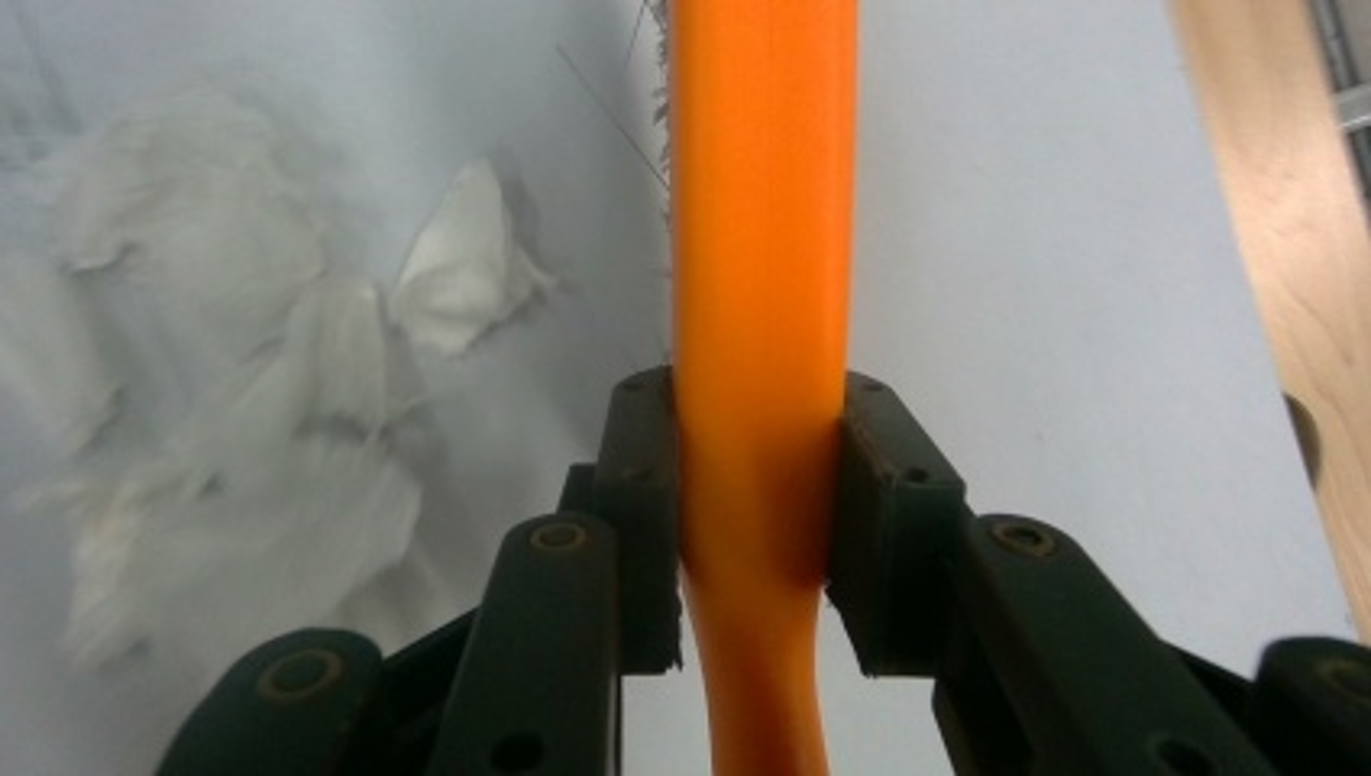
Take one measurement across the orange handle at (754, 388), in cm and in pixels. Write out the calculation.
Physical span ≈ 2.1 cm
Opposite edges: (677, 388), (842, 388)
Span in pixels = 842 − 677 = 165 px
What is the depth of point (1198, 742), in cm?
4.7
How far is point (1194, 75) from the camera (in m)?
0.257
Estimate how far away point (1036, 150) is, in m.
0.212
